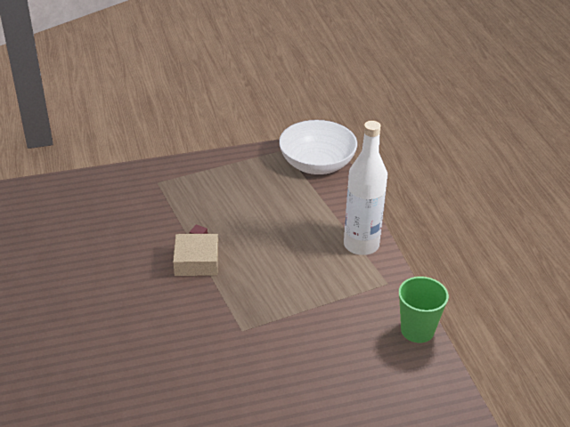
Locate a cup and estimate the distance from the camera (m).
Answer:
[424,300], 1.723 m

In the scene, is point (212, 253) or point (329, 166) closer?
point (212, 253)

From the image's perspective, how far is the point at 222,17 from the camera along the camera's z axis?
4.351 meters

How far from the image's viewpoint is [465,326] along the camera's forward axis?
2.810 m

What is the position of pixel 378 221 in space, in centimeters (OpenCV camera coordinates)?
(19.2, 1.7, 184.9)

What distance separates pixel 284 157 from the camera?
6.858 ft

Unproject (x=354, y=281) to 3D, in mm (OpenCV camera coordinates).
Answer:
(142, 138, 1828)

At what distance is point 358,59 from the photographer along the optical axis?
4065mm

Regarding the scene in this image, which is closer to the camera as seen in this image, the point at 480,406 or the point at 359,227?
the point at 480,406

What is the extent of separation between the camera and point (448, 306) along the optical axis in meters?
2.874

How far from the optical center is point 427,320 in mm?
1651

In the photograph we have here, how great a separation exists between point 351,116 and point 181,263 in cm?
202.0

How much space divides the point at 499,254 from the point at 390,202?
0.442 m

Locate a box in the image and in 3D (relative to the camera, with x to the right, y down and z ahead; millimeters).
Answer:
(196, 254), at (-179, 84, 1823)

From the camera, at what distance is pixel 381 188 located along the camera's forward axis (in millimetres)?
1790

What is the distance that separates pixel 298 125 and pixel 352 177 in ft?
1.349

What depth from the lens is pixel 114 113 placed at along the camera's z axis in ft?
12.120

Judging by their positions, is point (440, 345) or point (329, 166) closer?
point (440, 345)

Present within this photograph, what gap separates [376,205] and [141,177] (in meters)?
0.587
